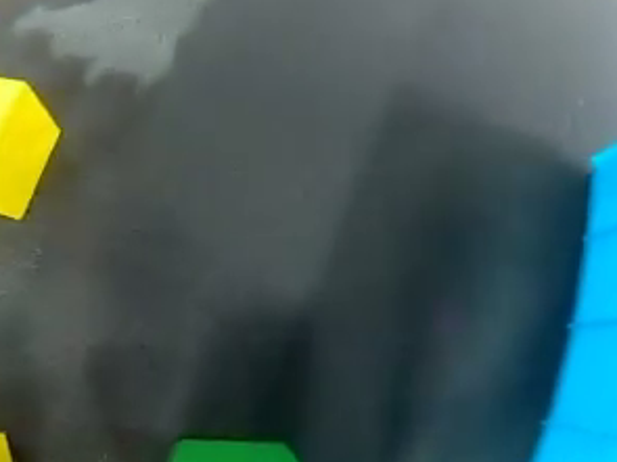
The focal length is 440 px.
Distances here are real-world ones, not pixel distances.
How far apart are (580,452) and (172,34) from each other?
0.178 metres

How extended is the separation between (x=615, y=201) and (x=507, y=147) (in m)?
0.044

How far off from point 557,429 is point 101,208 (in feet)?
0.494

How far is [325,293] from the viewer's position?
0.381ft

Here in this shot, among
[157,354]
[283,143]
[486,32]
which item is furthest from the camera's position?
[486,32]

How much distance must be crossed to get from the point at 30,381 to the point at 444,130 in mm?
143

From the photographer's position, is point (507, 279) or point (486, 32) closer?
point (507, 279)

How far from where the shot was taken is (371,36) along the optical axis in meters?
0.141

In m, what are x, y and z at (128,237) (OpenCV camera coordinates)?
(-0.048, 0.000, 0.111)

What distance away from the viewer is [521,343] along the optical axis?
4.83 inches

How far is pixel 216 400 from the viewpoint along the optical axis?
0.343ft

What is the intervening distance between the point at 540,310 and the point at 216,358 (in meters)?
0.101

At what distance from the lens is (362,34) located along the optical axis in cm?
14.1

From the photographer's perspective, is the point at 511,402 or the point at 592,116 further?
the point at 592,116

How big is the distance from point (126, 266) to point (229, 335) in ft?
0.108

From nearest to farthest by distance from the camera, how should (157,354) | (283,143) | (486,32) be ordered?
(157,354) < (283,143) < (486,32)

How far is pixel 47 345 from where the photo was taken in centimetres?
10.0

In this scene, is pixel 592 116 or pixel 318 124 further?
pixel 592 116

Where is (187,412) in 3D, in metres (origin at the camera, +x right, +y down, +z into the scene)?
(-0.031, 0.045, 0.102)

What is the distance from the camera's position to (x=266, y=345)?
11.0 cm

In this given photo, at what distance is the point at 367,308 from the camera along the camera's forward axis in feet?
0.384

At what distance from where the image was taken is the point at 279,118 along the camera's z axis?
0.127 metres

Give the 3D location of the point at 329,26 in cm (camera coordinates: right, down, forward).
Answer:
(0.8, -7.1, 14.0)
